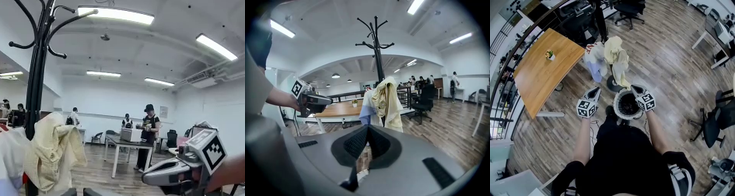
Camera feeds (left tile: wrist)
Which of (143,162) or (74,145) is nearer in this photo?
(74,145)

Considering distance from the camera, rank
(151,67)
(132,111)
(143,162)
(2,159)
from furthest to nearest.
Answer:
(132,111), (151,67), (143,162), (2,159)

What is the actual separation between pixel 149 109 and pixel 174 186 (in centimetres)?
264.4

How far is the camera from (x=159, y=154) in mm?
4751

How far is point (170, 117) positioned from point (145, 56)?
3.249m

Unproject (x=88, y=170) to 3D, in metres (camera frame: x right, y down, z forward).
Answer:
(-0.647, 1.530, 2.095)

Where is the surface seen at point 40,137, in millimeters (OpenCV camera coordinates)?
(-213, 96, 244)

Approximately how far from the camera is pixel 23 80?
151.24 inches

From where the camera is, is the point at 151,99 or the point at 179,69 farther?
the point at 151,99

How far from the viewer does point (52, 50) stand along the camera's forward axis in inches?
16.67

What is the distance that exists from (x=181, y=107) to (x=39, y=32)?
6118 mm

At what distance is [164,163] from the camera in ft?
0.916

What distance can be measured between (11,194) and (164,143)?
6.130 m

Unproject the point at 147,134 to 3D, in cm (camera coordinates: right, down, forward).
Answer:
(61.3, 81.5, 279.1)

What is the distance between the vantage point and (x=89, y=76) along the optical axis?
5.342 m

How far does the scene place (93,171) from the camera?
2.104 metres

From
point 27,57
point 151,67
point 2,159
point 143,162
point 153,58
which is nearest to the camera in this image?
point 2,159

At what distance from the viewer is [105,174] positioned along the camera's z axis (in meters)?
2.086

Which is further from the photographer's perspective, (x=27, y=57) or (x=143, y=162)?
(x=143, y=162)

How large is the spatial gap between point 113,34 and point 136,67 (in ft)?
6.699

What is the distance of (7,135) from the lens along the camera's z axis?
0.199 m

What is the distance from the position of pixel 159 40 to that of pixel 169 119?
383.8cm

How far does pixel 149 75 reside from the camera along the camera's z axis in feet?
17.410
